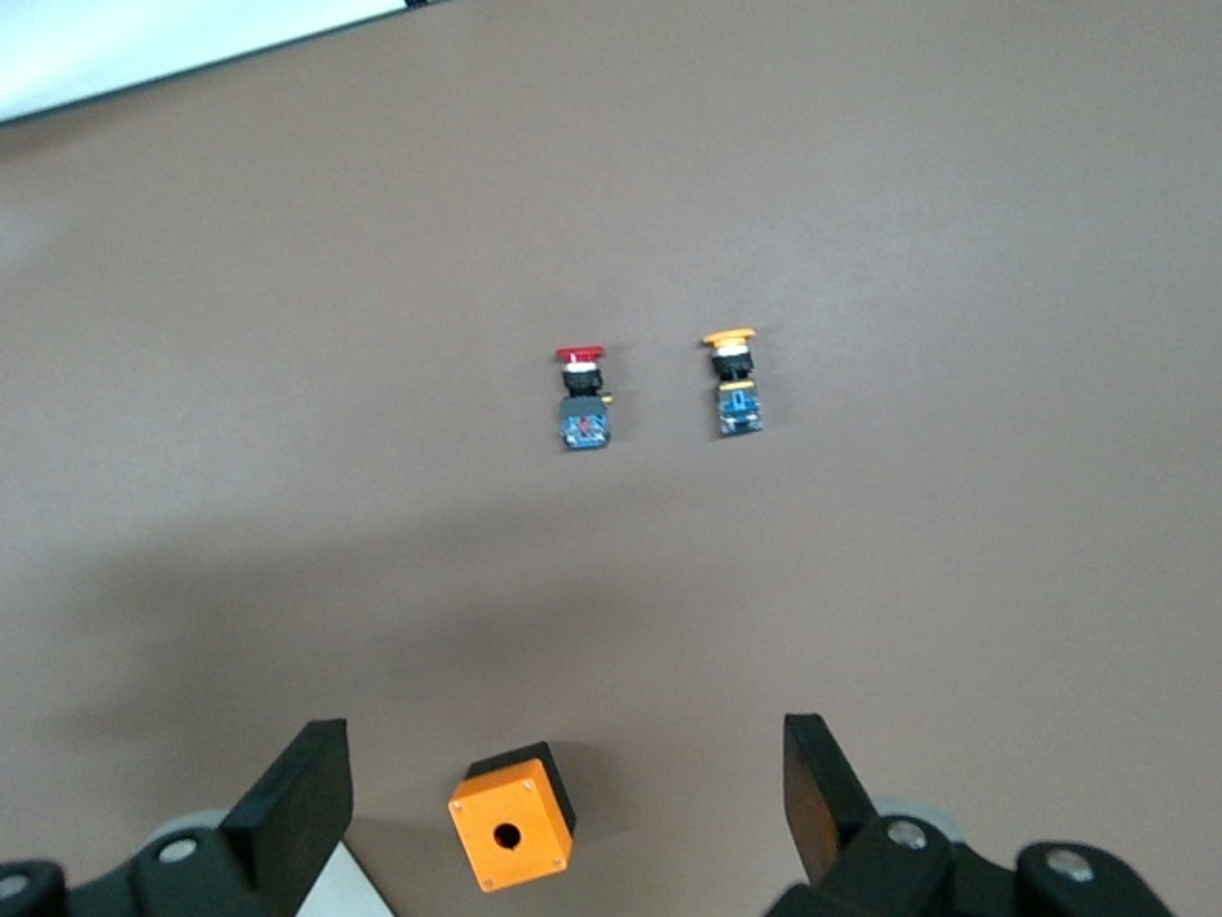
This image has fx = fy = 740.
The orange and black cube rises 6.2cm from the table.
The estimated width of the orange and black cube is 8.9cm.
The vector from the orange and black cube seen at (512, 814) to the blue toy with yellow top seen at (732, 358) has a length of 38.5cm.
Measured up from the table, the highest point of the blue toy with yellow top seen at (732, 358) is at 3.4cm.
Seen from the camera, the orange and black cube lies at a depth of 56.4cm.
